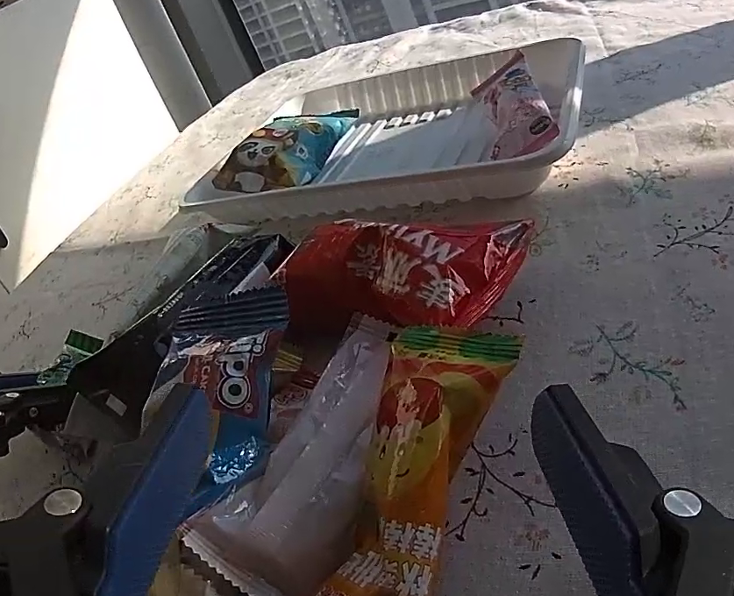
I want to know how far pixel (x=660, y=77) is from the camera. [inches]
12.8 inches
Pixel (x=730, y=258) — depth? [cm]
18.6 centimetres
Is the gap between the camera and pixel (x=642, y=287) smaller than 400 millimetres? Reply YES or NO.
YES
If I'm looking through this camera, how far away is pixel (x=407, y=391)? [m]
0.159 metres
